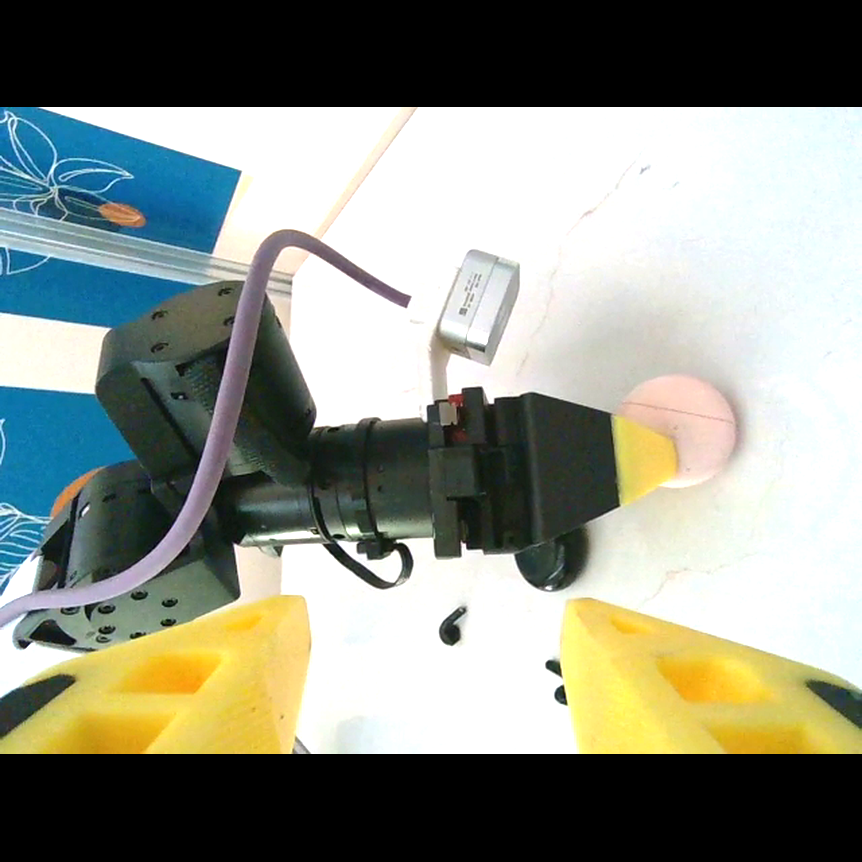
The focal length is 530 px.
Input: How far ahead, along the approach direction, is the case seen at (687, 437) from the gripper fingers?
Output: 134 millimetres
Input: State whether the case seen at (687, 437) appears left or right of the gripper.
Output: right
